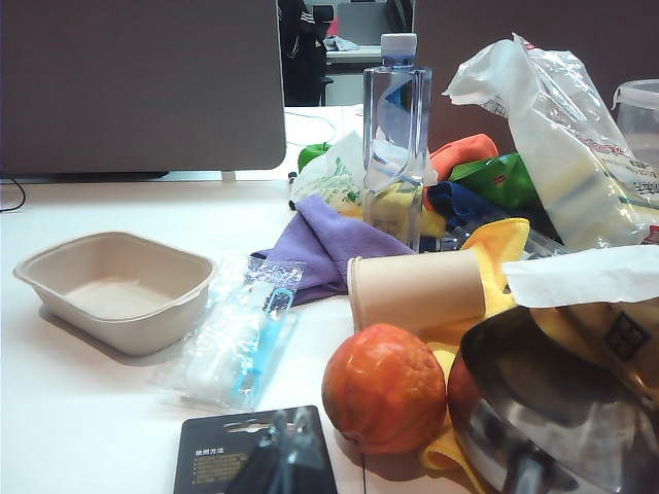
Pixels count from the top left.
Pushing the orange ball at [383, 380] to the yellow cloth at [497, 242] moves it, in depth from the camera, farther
For the orange ball at [383, 380] to get to the yellow cloth at [497, 242], it must be dragged across the image to the right.
the on-screen vertical direction for getting the yellow cloth at [497, 242] to the orange ball at [383, 380] is down
